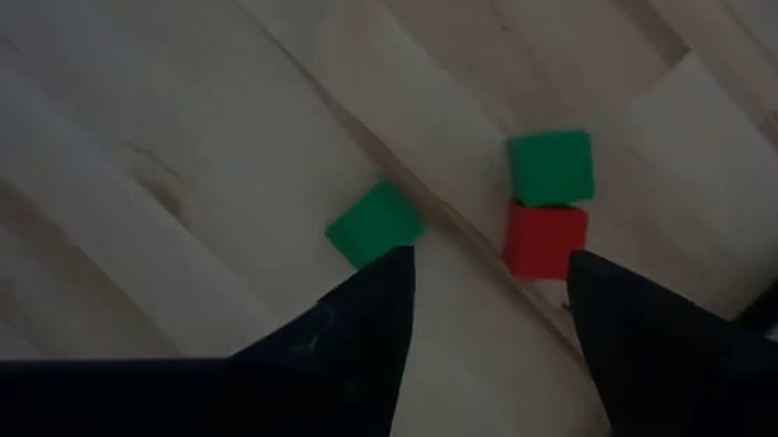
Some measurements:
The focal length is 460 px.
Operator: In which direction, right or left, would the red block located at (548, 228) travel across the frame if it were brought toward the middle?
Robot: Left
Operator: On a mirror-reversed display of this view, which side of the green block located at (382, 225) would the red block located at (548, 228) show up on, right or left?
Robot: Left
